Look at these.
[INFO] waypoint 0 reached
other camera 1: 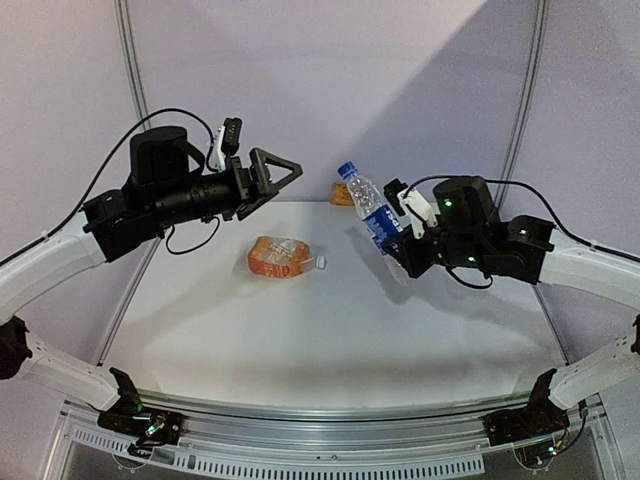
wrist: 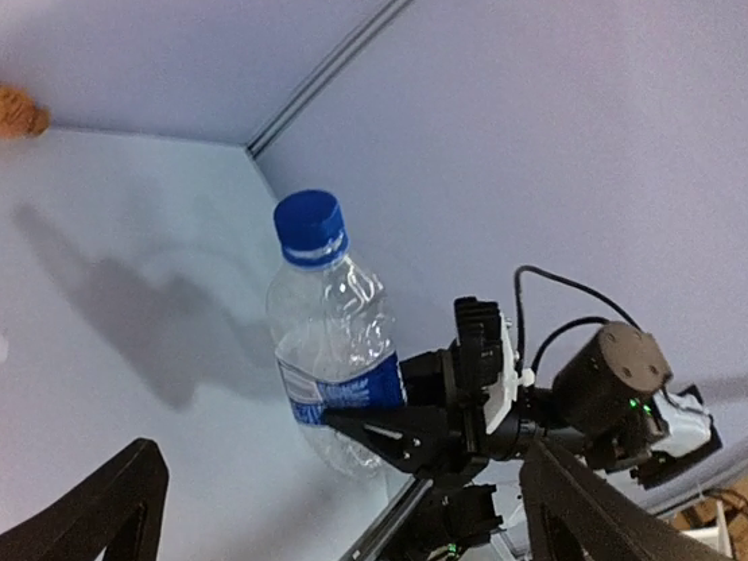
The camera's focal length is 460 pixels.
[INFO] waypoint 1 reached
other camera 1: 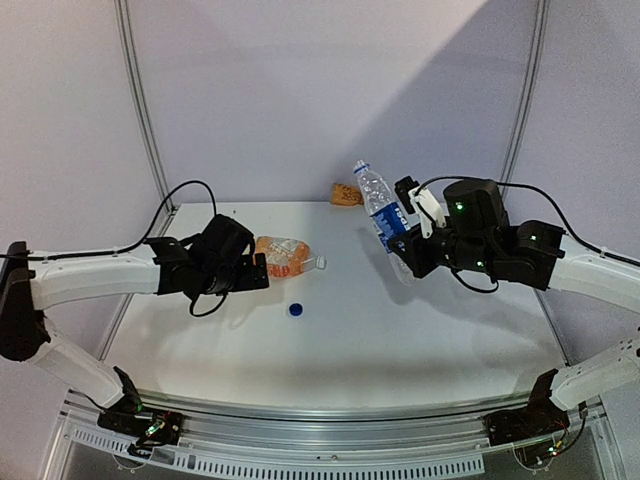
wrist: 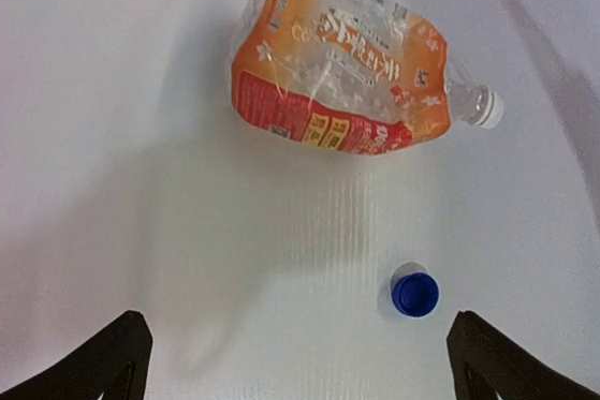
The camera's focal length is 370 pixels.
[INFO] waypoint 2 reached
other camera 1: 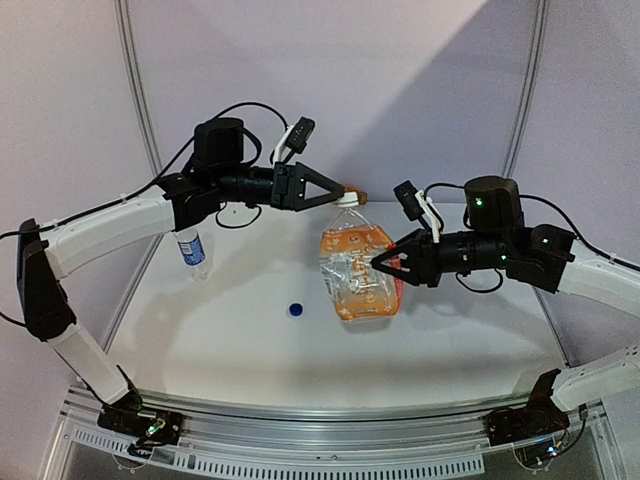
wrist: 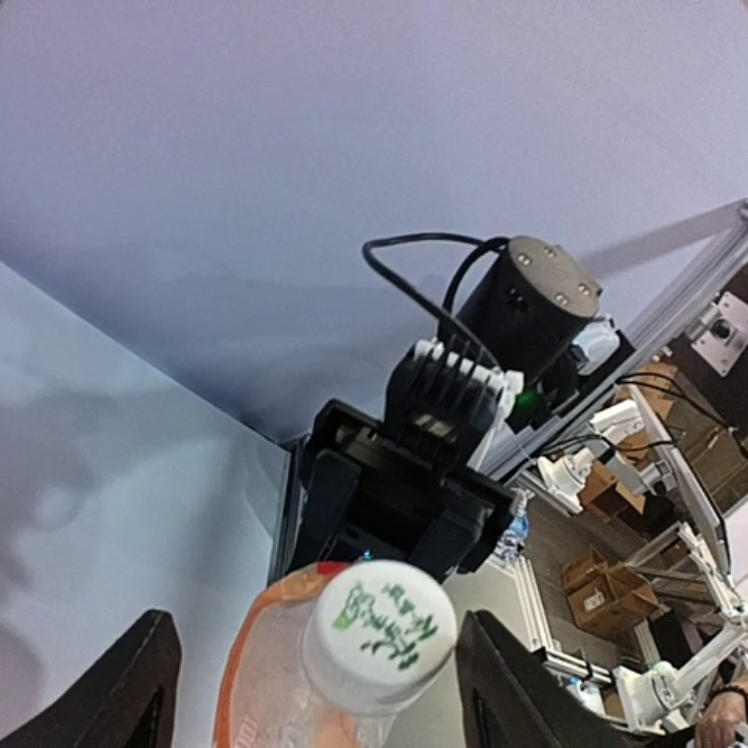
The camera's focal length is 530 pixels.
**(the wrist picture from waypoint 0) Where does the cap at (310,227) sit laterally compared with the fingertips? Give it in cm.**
left by 1.4 centimeters

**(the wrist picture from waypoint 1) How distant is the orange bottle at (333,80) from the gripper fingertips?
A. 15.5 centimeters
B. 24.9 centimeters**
A.

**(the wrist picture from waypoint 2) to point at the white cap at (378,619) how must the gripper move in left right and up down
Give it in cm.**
right by 1.2 centimeters / up by 0.2 centimeters

